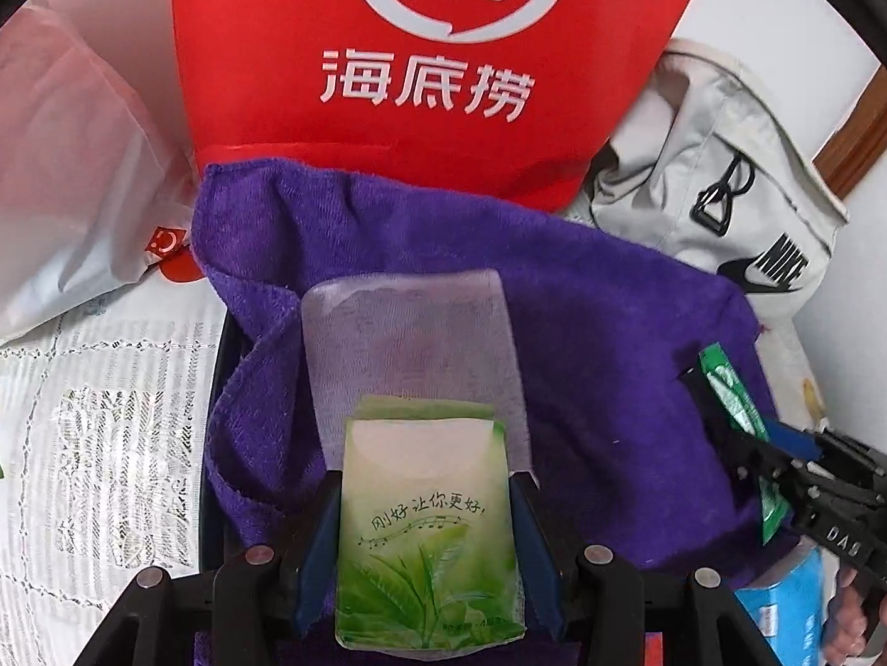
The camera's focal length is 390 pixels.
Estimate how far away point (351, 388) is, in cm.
15.0
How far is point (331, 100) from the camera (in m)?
0.134
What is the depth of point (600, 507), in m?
0.162
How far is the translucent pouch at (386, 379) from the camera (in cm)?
16.2
